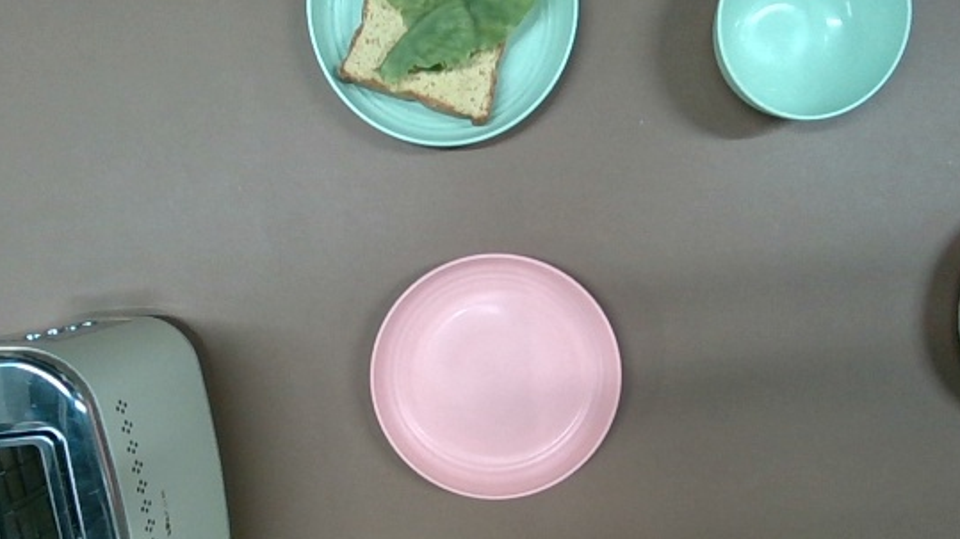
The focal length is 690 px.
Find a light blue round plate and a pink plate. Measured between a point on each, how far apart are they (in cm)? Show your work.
Light blue round plate: pixel (540, 47), depth ≈ 51.7 cm
Pink plate: pixel (496, 358), depth ≈ 56.3 cm
Offset across the image ≈ 23.7 cm
Depth offset = 56.3 - 51.7 = 4.6 cm
Straight-line distance = sqrt(offset across the image^2 + depth offset^2) = sqrt(23.7^2 + 4.6^2) = 24.1 cm
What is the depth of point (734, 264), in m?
0.552
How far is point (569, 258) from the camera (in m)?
0.552
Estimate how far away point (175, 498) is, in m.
0.481
